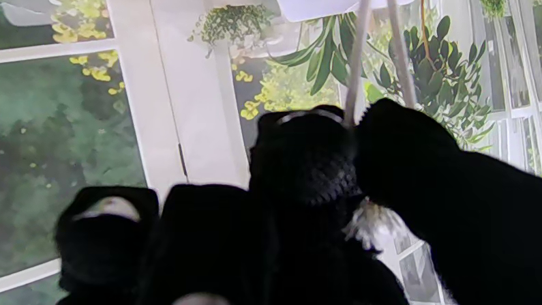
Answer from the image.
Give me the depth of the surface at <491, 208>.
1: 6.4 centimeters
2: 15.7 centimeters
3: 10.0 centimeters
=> 1: 6.4 centimeters
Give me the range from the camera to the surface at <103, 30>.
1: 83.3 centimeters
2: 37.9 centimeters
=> 2: 37.9 centimeters
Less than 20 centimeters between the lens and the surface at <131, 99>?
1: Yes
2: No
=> 2: No
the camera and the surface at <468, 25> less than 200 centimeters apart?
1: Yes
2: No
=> 1: Yes
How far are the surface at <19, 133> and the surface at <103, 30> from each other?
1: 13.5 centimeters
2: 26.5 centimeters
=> 1: 13.5 centimeters
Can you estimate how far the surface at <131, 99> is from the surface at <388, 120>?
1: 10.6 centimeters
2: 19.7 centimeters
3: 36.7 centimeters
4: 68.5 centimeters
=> 3: 36.7 centimeters
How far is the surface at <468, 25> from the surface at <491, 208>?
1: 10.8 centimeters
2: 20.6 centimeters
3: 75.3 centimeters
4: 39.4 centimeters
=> 3: 75.3 centimeters
